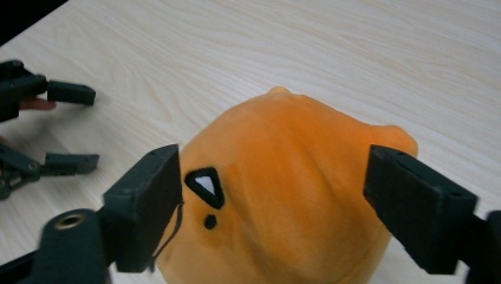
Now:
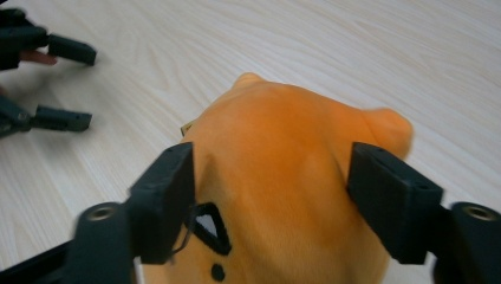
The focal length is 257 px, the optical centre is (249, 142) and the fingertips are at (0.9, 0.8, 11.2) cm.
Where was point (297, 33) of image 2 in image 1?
[287, 52]
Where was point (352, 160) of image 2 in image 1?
[370, 163]
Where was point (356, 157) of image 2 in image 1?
[374, 161]
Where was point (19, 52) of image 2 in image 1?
[19, 102]
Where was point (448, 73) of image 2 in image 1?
[434, 74]
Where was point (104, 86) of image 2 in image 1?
[106, 125]
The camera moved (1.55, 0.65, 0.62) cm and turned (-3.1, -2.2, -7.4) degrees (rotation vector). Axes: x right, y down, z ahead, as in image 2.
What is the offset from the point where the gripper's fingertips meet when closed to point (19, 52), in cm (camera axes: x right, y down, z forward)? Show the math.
Same point in image 1: (19, 102)
Lens distortion: small
With the camera's turn undone = (19, 102) rotated by (3.1, 2.2, 7.4) degrees = (41, 61)
Parallax in x = 41 - 19 = 22 px
Pixels from centre = 41 - 249 = -208 px
Depth = (focal length * move right - pixels from centre * move ahead) / parallax = (257 * 1.55 - (-208) * 0.62) / 22 = (398.35 - (-128.96)) / 22 = 527.31 / 22 = 24.0 cm
Right of the camera: about -21.6 cm
Down from the camera: about -8.5 cm
From the fingertips = (right, down, depth) - fingertips = (-21.6, -8.5, 24.0) - (0.9, 0.8, 11.2) = (-22.5, -9.3, 12.8) cm
Would the fingertips close on that exact spot? no
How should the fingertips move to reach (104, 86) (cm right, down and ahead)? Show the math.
Same point in image 1: (106, 125)
Lens distortion: small
With the camera's turn undone = (106, 125) rotated by (3.1, 2.2, 7.4) degrees = (122, 94)
Parallax in x = 122 - 104 = 18 px
Pixels from centre = 122 - 249 = -127 px
Depth = (focal length * move right - pixels from centre * move ahead) / parallax = (257 * 1.55 - (-127) * 0.62) / 18 = (398.35 - (-78.74)) / 18 = 477.09 / 18 = 26.5 cm
Right of the camera = (x - centre x) * depth / focal length = (104 - 249) * 26.5 / 257 = -15.0 cm
Down from the camera = (y - centre y) * depth / focal length = (86 - 142) * 26.5 / 257 = -5.8 cm
From the fingertips = (right, down, depth) - fingertips = (-15.0, -5.8, 26.5) - (0.9, 0.8, 11.2) = (-15.9, -6.6, 15.3) cm
Would the fingertips close on that exact spot? no
